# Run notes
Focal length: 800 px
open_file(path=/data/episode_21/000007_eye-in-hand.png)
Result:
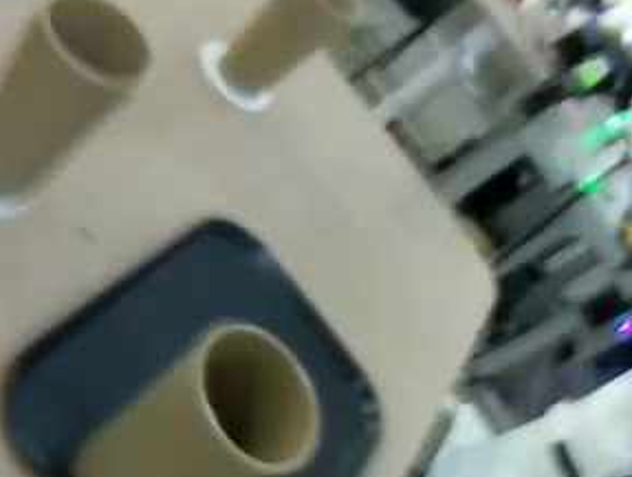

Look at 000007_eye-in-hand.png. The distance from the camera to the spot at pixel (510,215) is 268.7 centimeters.
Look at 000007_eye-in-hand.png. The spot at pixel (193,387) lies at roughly 40.3 centimeters from the camera.
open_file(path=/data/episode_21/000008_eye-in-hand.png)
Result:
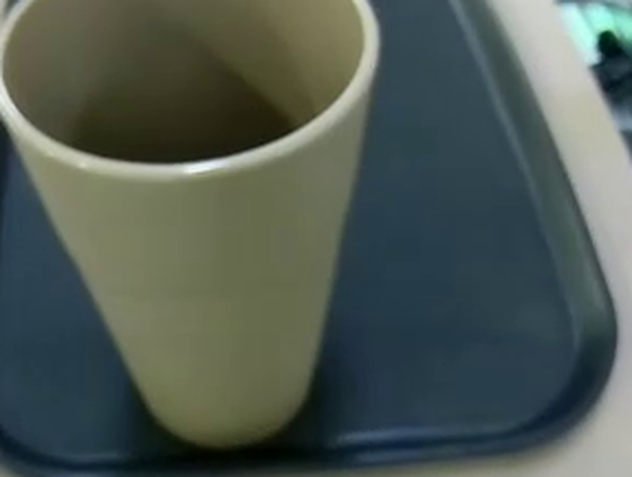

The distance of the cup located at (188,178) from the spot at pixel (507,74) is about 28.5 centimeters.
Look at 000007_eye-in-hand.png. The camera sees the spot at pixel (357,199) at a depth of 95.2 centimeters.
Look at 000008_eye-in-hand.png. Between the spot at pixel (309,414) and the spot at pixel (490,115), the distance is 17.8 centimeters.
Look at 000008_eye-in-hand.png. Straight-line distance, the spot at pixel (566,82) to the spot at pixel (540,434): 19.8 centimeters.
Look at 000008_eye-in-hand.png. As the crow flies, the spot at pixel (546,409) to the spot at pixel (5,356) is 21.0 centimeters.
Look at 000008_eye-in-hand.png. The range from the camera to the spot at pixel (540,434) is 27.6 centimeters.
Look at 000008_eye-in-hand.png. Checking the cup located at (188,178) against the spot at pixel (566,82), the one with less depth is the cup located at (188,178).
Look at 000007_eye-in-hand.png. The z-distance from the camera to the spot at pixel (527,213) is 261.1 centimeters.
